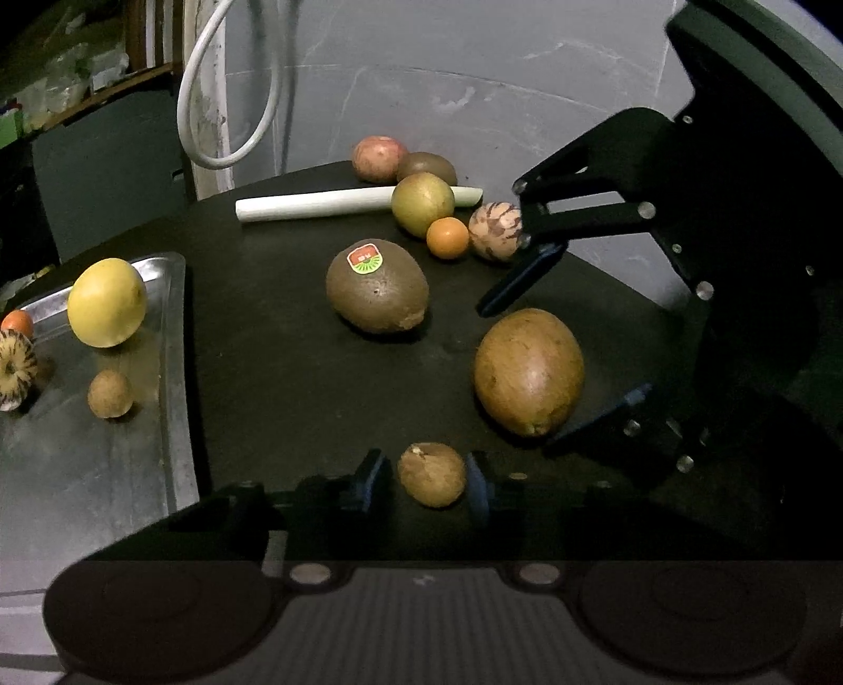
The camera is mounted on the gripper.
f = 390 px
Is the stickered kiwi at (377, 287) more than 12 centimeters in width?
no
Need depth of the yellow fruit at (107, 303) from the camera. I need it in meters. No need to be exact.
It's about 0.18 meters away.
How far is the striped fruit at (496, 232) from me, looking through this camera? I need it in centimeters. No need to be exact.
About 28 centimeters from the camera.
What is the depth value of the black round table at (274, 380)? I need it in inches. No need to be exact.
Roughly 8 inches.
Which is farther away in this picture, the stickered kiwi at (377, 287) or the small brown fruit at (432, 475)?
The stickered kiwi, by depth.
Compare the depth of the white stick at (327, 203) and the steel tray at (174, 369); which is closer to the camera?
Going with the steel tray.
